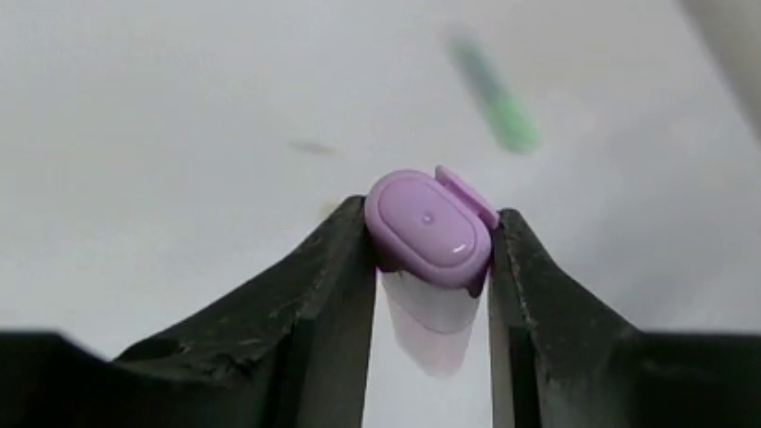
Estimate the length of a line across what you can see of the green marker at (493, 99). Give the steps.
Physical size ≈ 11.2 cm
Endpoints: (452, 38), (528, 152)
Size in pixels = √((528 − 452)² + (152 − 38)²) = 137 px
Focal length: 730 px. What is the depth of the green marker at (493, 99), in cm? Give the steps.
Distance = focal length × physical size / size in pixels = 730 × 11.2 / 137 = 59.7 cm
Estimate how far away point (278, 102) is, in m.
0.479
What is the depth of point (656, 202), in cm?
65.5
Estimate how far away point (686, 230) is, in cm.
66.2
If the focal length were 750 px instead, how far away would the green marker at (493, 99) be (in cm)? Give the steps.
Distance = focal length × physical size / size in pixels = 750 × 11.2 / 137 = 61.3 cm
